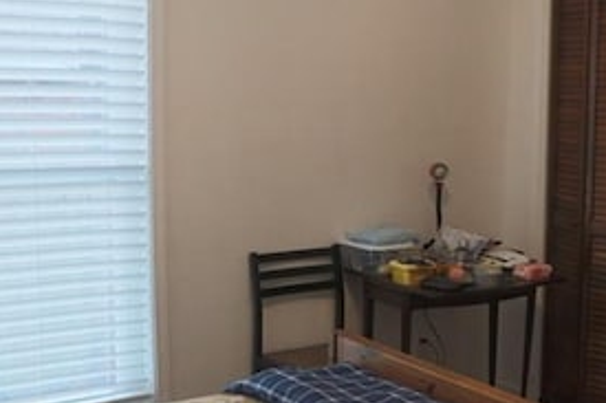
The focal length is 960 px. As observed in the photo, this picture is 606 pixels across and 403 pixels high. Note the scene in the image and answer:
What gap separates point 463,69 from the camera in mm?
4247

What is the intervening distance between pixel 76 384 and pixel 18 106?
999 mm

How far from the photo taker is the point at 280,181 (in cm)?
386

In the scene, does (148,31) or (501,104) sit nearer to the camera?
(148,31)

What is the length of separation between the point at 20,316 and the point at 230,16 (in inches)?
51.2

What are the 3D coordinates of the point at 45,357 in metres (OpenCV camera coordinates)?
(-0.88, 0.55, 3.53)

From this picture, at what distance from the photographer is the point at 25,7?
336 centimetres

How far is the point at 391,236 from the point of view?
3.88 m

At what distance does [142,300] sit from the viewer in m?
3.66

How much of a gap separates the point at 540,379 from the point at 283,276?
53.6 inches

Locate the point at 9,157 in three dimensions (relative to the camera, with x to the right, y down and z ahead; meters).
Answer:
(-0.96, -0.15, 3.39)

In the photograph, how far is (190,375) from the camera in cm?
375

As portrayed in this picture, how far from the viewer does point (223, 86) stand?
370 centimetres

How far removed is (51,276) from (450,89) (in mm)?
1839

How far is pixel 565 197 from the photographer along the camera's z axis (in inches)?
164

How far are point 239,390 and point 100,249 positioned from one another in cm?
94

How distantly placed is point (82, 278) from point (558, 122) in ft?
6.93

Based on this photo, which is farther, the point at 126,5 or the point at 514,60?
the point at 514,60

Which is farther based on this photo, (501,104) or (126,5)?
(501,104)

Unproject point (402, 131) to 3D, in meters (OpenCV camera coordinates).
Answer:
(0.43, -0.30, 4.13)

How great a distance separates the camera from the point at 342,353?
3.08 meters
